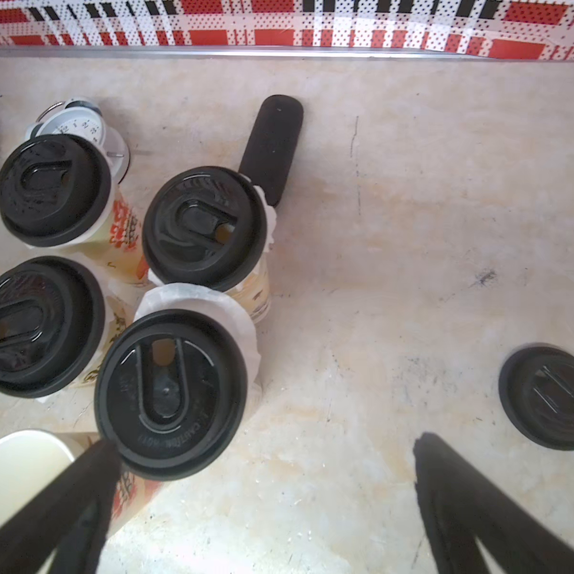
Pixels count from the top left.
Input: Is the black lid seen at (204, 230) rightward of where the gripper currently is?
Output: no
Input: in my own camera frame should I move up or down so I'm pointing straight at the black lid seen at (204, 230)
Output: up
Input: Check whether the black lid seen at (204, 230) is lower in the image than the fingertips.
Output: no
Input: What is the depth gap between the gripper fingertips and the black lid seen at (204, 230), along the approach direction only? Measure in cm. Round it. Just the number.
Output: 14
